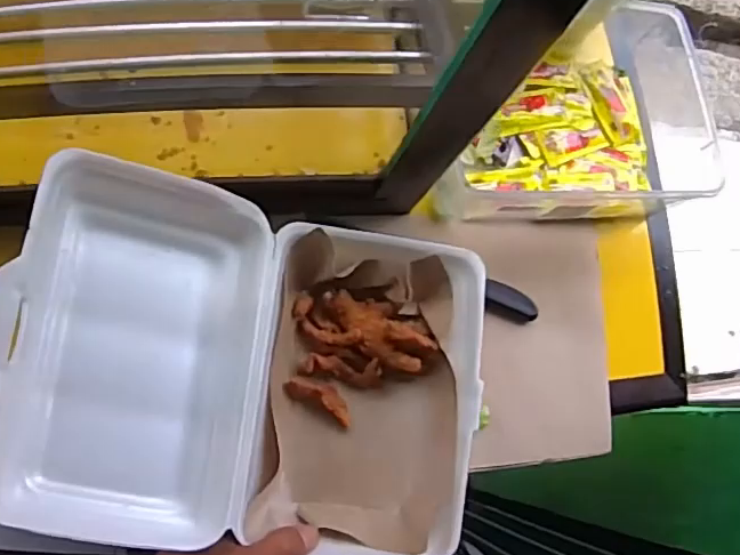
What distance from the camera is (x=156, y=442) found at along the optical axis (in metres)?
0.349

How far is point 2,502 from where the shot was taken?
0.930 feet

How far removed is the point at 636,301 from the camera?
56.1cm

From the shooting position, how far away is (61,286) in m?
0.329

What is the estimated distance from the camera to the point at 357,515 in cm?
38.7

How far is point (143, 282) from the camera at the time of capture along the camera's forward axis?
363mm

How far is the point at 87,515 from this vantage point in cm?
31.1

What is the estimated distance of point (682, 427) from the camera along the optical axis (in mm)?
693

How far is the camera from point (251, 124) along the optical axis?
0.494m
